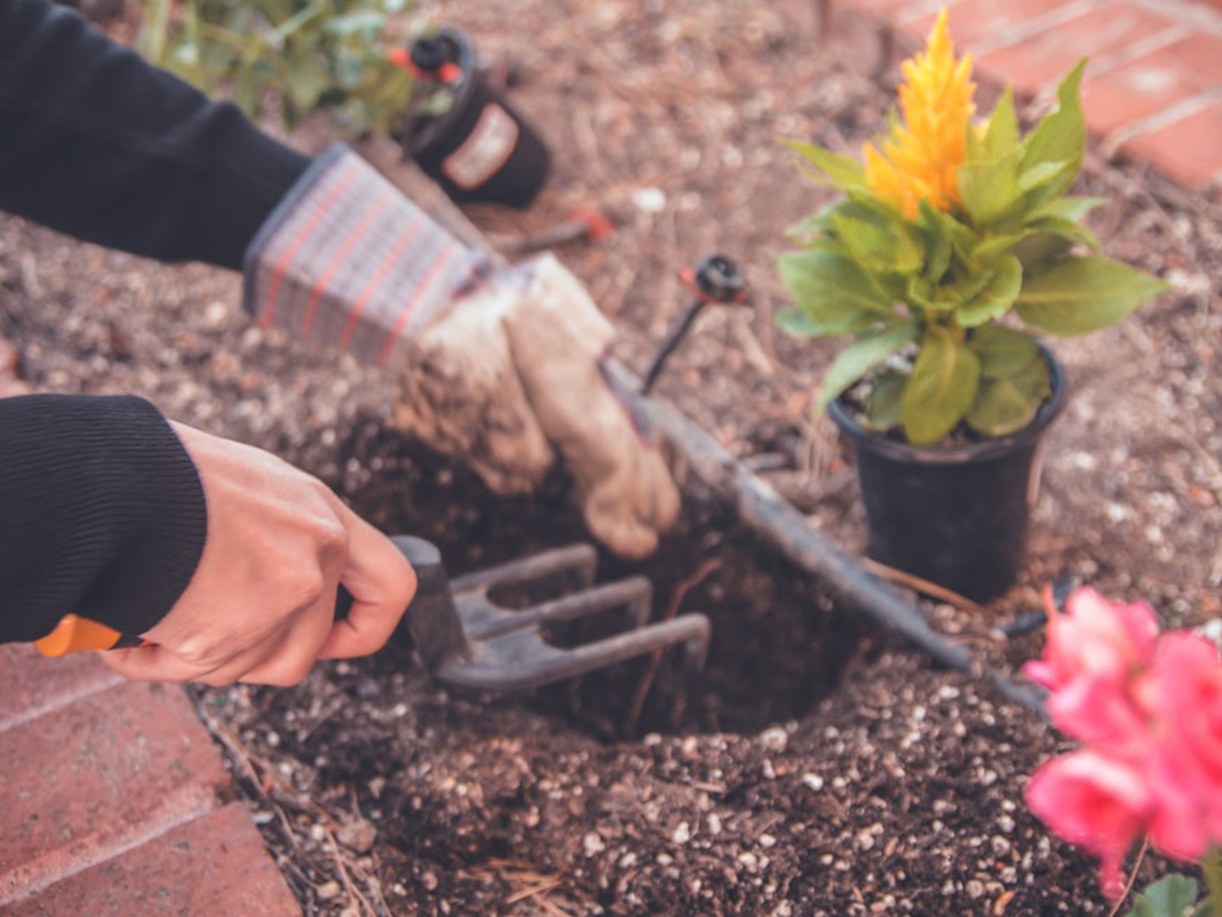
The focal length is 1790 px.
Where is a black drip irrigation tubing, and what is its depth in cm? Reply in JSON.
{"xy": [737, 478], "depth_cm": 88.7}
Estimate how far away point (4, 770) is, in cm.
70.4
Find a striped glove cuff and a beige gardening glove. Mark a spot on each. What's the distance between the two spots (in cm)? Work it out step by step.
Striped glove cuff: at (354, 261), depth ≈ 81.6 cm
Beige gardening glove: at (462, 345), depth ≈ 80.8 cm
Difference across the image ≈ 6.3 cm
Depth difference = 81.6 − 80.8 = 0.8 cm
Total distance = √(difference across the image² + depth difference²) = √(6.3² + 0.8²) = 6.4 cm
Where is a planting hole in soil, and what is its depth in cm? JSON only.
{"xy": [684, 577], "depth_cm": 88.4}
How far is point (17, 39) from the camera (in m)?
0.767
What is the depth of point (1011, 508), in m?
0.807
